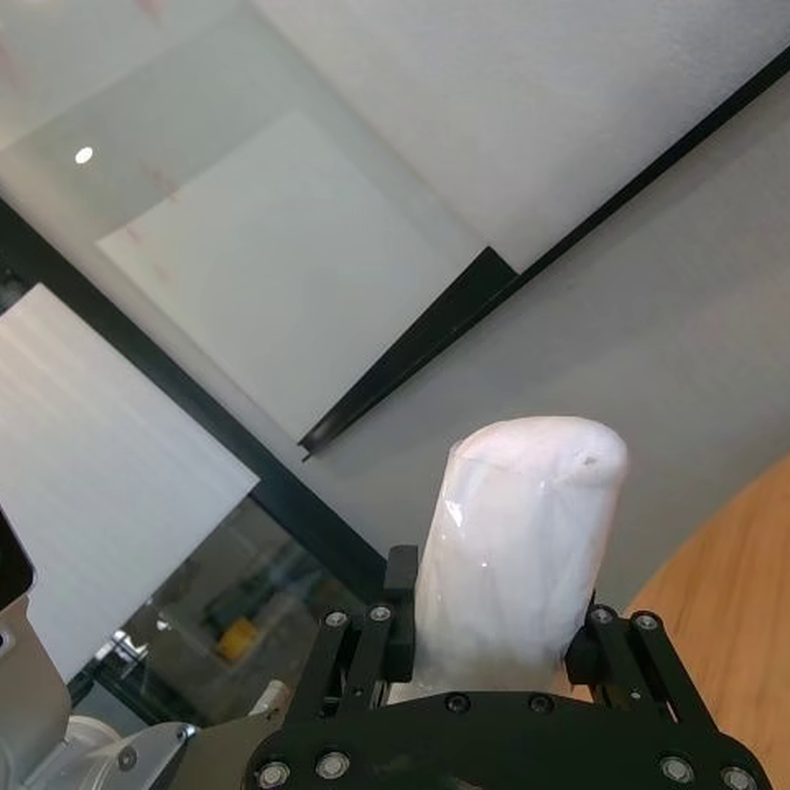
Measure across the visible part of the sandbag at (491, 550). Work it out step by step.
Actual size ≈ 3.7 cm
Edge pixels: (428, 533), (597, 578)
Size in pixels = √((597 - 428)² + (578 - 533)²) = 175 px
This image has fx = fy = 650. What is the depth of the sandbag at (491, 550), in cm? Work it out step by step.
Distance = focal length × actual size / size in pixels = 650 × 3.7 / 175 = 13.7 cm
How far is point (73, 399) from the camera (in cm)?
208.4
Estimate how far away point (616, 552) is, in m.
1.08
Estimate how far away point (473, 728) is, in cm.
9.9
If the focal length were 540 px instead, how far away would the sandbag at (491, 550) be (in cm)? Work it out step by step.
Distance = focal length × actual size / size in pixels = 540 × 3.7 / 175 = 11.4 cm
